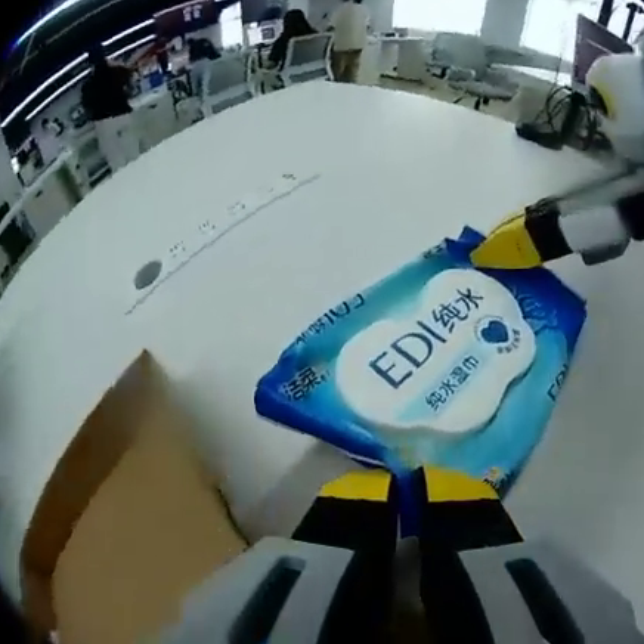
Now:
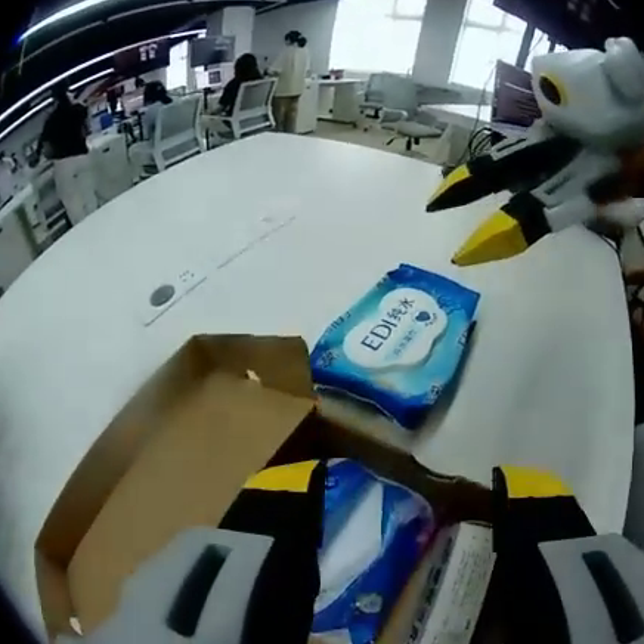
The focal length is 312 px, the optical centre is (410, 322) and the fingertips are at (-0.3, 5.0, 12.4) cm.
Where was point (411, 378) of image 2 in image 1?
[453, 458]
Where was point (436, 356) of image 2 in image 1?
[505, 418]
